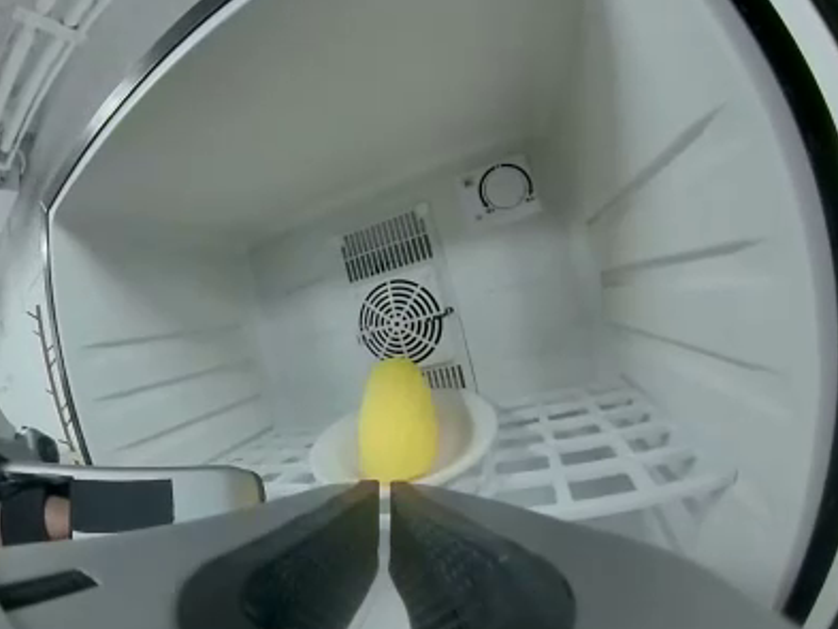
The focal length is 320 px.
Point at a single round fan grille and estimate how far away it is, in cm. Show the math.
Location: (404, 320)
Edge pixels: (359, 316), (442, 321)
Size in pixels = √((442 - 359)² + (321 - 316)²) = 83 px
Physical size ≈ 7.9 cm
Depth = focal length · physical size / size in pixels = 320 · 7.9 / 83 = 30.5 cm
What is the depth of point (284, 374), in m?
0.35
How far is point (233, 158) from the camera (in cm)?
19.9
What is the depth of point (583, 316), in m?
0.24
